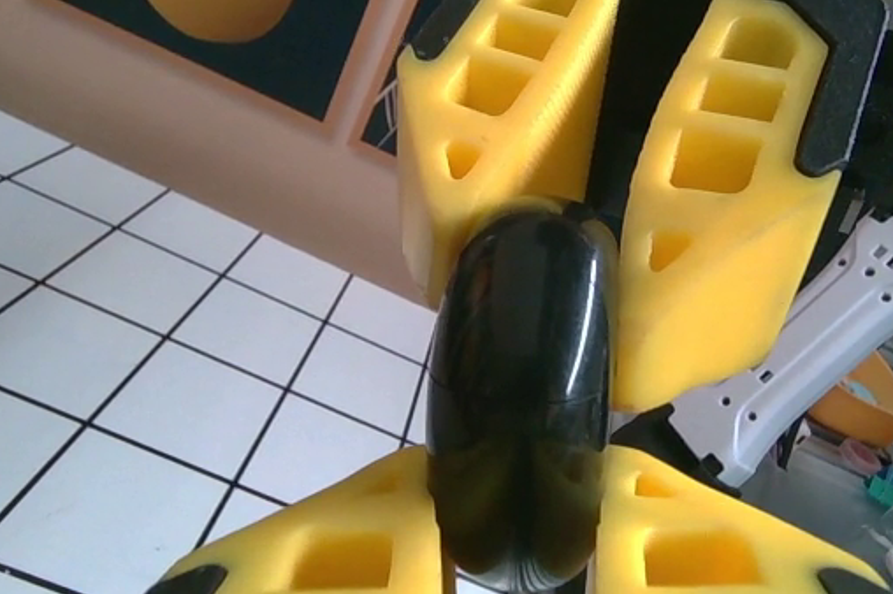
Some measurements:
How broad is the glossy black oval charging case, in cm?
1.9 cm wide.

From the image, estimate how long the glossy black oval charging case really is. (Unit: cm)
It comes to about 4.4 cm.

Can you tell how far the glossy black oval charging case is from the camera, in cm?
Approximately 7.0 cm.

